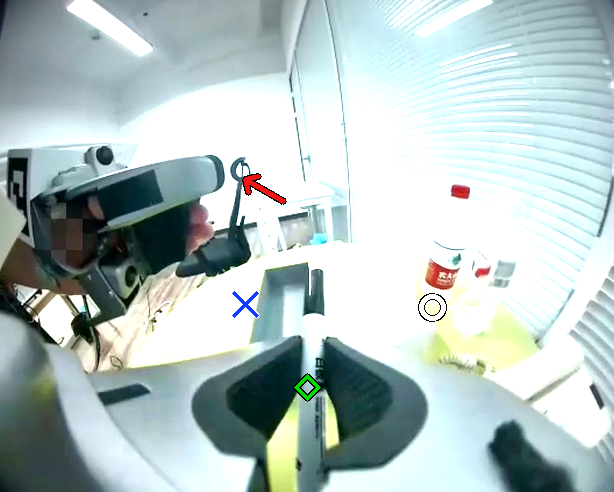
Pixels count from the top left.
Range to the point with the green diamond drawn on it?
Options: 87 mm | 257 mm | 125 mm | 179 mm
87 mm
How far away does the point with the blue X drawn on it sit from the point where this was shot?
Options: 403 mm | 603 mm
403 mm
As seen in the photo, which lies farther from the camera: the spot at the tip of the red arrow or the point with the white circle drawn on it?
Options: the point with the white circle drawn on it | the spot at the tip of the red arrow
the spot at the tip of the red arrow
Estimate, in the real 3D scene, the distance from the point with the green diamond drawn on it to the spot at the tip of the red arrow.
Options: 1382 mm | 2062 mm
1382 mm
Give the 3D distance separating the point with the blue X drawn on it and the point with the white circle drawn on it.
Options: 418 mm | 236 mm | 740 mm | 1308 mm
418 mm
